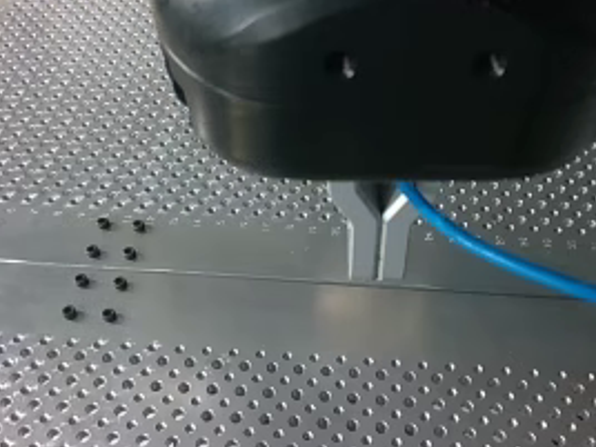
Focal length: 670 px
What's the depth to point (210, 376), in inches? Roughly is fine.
19 inches

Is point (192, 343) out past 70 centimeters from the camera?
No

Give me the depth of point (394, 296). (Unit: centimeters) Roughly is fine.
53 centimeters

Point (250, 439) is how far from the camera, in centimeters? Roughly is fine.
46 centimeters

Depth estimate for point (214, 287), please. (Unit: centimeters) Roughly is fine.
54 centimeters

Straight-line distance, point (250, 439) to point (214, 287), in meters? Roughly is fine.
0.13 meters

